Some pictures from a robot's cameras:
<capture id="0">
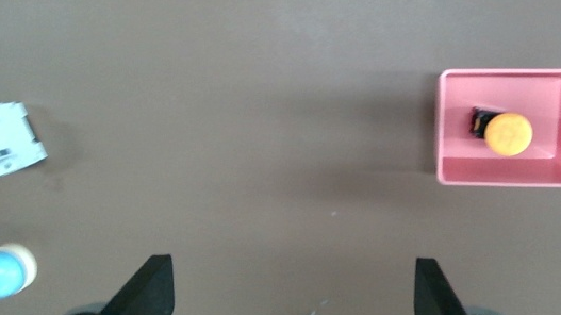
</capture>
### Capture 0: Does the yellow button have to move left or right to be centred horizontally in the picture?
left

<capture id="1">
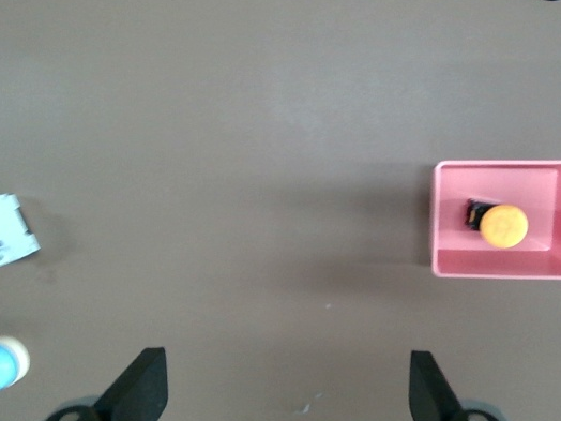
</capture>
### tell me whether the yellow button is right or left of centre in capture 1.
right

